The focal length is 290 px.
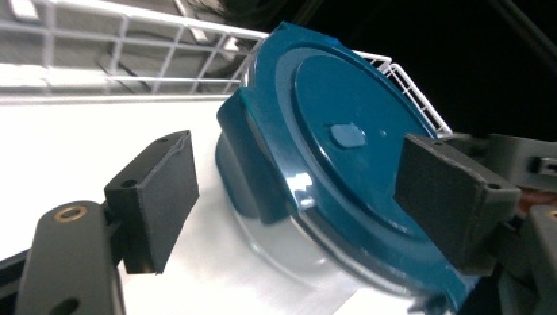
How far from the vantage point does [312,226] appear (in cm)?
14.3

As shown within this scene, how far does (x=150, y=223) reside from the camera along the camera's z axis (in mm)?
77

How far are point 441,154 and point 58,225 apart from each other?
4.20 inches

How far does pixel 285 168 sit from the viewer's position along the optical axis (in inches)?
5.76

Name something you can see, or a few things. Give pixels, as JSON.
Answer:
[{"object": "teal lid", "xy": [342, 150]}]

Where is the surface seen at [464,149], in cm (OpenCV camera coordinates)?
(14.2, -0.6, 22.4)

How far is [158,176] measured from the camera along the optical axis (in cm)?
8.3

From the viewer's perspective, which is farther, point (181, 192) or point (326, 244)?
point (326, 244)

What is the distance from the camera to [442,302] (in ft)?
0.527

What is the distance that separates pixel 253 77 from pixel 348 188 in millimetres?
84

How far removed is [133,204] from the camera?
0.074m

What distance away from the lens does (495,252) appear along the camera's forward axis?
0.261 feet

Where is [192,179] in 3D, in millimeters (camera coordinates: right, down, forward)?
(-34, 9, 118)

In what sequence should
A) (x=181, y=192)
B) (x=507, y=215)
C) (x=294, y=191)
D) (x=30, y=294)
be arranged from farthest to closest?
(x=294, y=191), (x=181, y=192), (x=507, y=215), (x=30, y=294)

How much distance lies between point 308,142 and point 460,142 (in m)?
0.135

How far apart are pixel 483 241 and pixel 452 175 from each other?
0.78 inches

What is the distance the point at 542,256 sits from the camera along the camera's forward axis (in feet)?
0.203

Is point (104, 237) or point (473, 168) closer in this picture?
point (104, 237)
